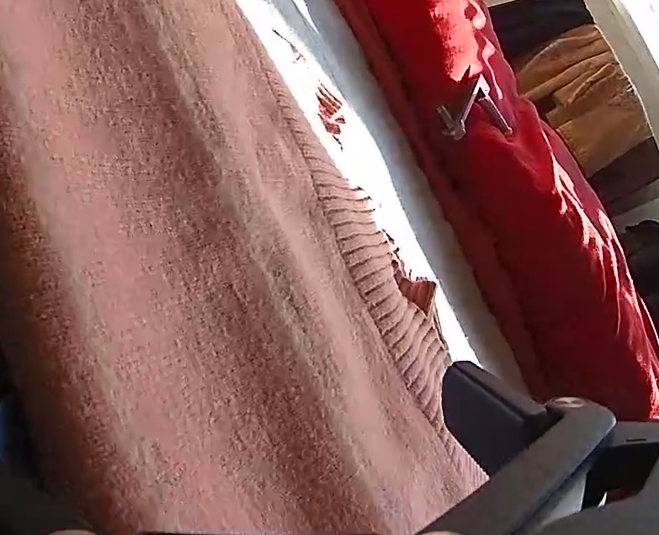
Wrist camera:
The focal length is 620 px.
depth of the surface at column 610, row 213	169.6 cm.
distance the surface at column 125, row 357 to the surface at column 459, row 76	57.1 cm.
closer: the surface at column 619, row 22 or the surface at column 50, row 364	The surface at column 50, row 364.
range to the surface at column 281, row 446	18.3 cm.
nearer to lens (the surface at column 125, row 357 / the surface at column 459, row 76)	The surface at column 125, row 357.
the surface at column 281, row 446 ↔ the surface at column 50, row 364 distance	8.4 cm.
